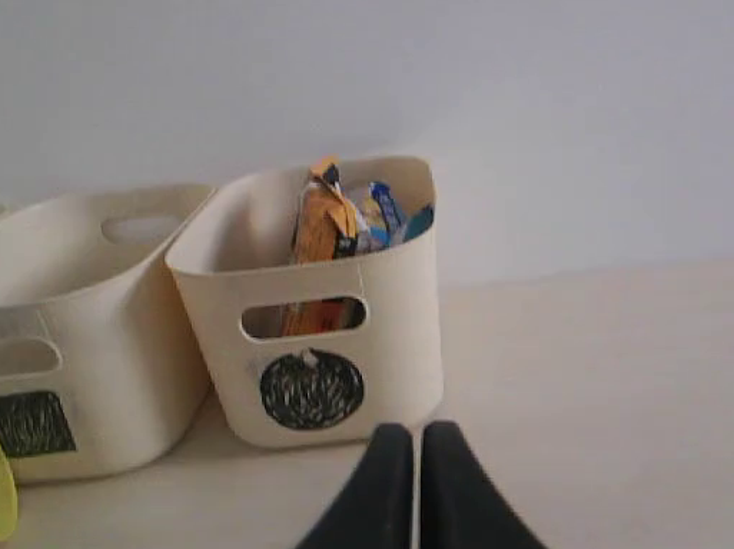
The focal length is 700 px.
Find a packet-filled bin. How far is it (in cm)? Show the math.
Pixel: (325, 388)
Endpoints: (191, 318), (437, 291)
Size in the image = sqrt((437 - 191)^2 + (318 - 291)^2) = 247 px
Real size: about 16.0 cm
Distance from the camera = focal length * real size / size in the image = 700 * 16.0 / 247 = 45.3 cm
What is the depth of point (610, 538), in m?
0.386
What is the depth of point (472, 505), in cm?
8.8
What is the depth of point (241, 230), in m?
0.607
